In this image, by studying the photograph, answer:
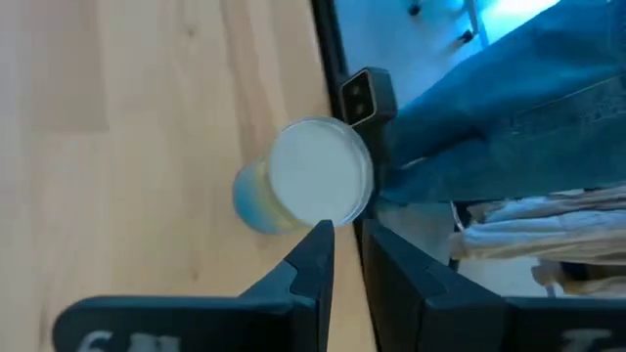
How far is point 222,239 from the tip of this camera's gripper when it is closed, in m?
0.17

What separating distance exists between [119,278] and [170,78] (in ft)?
0.51

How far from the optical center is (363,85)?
285mm

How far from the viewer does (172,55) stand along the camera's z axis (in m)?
0.26

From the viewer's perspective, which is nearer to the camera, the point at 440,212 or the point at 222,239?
the point at 222,239

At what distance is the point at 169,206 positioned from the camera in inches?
9.37

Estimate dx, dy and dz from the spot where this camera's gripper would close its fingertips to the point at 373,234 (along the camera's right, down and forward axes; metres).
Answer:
(0.006, -0.003, -0.018)

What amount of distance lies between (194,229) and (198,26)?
0.571ft

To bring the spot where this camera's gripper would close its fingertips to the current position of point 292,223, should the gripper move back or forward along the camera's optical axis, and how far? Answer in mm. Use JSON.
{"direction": "forward", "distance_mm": 83}

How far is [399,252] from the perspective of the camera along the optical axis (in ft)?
0.26

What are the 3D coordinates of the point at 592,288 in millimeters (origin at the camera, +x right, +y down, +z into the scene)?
(859, 341, 975)

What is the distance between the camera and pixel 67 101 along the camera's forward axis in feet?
0.72

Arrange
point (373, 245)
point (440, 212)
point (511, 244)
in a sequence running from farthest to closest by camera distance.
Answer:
point (440, 212)
point (511, 244)
point (373, 245)

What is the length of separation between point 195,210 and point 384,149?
0.17m

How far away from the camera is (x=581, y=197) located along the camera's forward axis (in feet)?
2.92

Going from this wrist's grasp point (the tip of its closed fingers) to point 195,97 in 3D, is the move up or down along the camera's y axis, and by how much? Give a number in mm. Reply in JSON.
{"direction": "up", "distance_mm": 87}

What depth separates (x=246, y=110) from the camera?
0.28 metres

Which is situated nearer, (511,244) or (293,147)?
(293,147)

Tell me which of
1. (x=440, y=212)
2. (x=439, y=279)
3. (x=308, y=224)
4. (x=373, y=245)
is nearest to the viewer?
(x=439, y=279)

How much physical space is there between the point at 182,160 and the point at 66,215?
0.272 feet

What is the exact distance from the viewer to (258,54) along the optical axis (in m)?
0.30

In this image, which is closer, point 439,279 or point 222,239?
point 439,279

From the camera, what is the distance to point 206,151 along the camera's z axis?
0.26 meters

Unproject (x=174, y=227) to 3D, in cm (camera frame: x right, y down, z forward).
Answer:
(-10.6, 3.6, 23.7)

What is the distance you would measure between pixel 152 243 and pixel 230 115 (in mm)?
119

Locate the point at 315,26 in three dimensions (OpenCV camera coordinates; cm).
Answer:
(-0.1, -16.1, 33.3)
